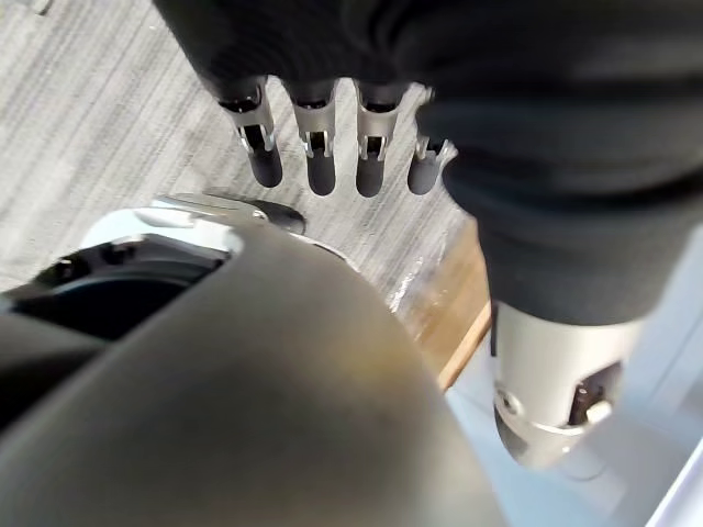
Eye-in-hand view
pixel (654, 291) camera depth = 0.070 metres
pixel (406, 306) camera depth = 0.628 metres
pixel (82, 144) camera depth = 0.514 metres
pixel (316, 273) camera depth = 0.126 metres
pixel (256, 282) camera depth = 0.114 metres
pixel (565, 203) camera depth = 0.060 metres
